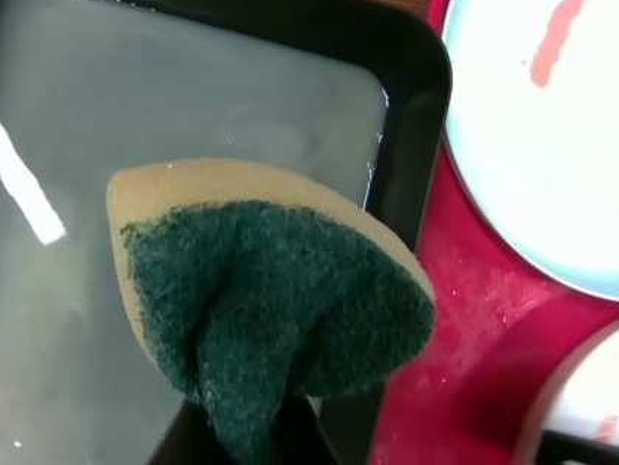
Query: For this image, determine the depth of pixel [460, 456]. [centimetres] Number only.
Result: 22.6
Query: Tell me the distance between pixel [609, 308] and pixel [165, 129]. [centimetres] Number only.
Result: 21.8
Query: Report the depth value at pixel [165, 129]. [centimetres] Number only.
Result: 19.3
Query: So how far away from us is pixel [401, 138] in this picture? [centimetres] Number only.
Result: 20.2
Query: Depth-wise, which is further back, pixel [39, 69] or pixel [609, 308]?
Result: pixel [609, 308]
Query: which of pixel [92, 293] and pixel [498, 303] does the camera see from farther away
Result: pixel [498, 303]
